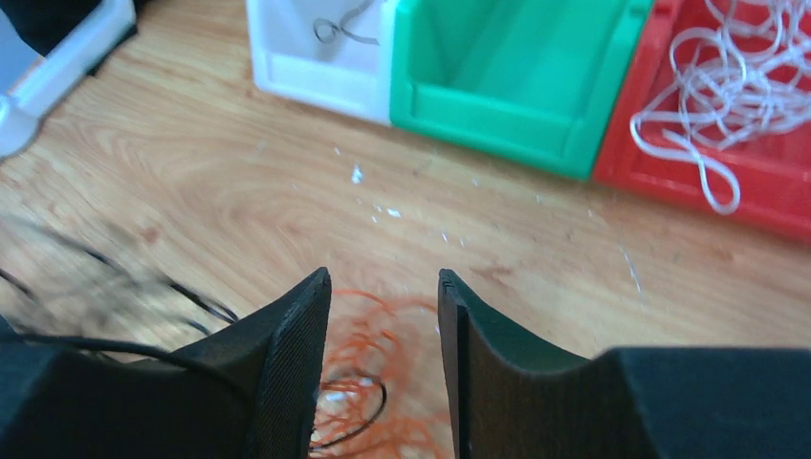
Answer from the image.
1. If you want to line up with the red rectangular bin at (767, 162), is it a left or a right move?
right
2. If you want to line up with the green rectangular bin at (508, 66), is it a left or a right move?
right
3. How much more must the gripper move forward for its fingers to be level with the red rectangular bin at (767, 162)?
~1.9in
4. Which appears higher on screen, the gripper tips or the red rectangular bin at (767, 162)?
the red rectangular bin at (767, 162)
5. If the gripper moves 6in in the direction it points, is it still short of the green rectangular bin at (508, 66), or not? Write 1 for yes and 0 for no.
1
